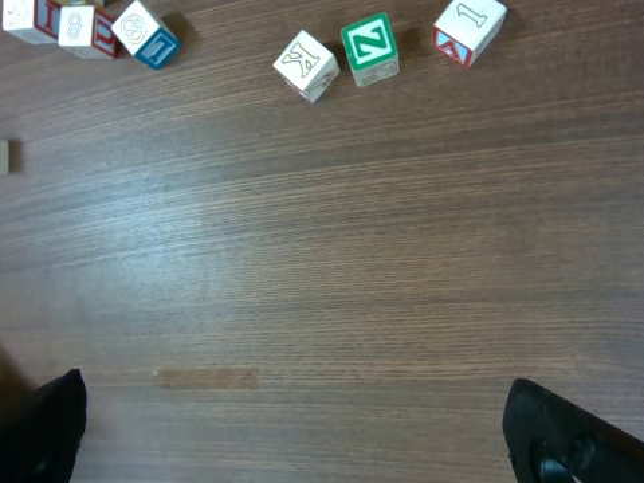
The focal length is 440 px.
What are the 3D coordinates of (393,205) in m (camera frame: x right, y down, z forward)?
(0.048, -0.024, 0.300)

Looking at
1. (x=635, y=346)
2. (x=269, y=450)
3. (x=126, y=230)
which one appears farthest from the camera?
(x=126, y=230)

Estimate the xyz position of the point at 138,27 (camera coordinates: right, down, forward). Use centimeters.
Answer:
(-13.1, -15.3, 30.1)

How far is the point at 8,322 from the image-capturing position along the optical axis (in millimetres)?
364

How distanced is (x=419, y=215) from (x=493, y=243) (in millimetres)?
50

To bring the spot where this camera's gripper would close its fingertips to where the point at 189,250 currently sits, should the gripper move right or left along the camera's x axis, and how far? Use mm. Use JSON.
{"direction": "left", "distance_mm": 96}

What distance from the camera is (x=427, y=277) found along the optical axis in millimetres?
296

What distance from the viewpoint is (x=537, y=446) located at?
8.5 centimetres

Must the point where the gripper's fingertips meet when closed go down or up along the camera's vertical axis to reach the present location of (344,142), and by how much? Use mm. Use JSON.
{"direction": "up", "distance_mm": 104}

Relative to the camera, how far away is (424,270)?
0.974 feet

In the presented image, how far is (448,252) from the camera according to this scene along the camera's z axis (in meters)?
0.294

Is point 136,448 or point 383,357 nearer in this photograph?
point 383,357

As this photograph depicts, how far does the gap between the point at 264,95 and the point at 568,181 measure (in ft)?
0.690

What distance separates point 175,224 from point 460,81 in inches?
9.00

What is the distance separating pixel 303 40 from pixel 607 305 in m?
0.252

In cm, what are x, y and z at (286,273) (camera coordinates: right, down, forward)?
(-2.6, 2.3, 31.5)

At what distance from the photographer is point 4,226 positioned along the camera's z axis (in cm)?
36.4

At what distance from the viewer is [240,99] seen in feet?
1.050

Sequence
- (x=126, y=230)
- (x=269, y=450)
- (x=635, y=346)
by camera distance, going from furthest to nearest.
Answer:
(x=126, y=230)
(x=269, y=450)
(x=635, y=346)

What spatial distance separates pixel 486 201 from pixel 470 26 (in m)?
0.107

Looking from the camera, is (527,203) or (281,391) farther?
(281,391)

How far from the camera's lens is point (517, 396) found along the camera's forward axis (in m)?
0.094

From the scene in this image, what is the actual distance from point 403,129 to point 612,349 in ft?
0.621

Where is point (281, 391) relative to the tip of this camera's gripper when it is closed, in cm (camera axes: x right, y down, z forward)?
(-2.4, 7.5, 22.2)

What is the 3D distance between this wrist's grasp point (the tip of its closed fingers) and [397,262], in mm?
214

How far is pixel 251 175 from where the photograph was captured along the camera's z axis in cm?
31.9
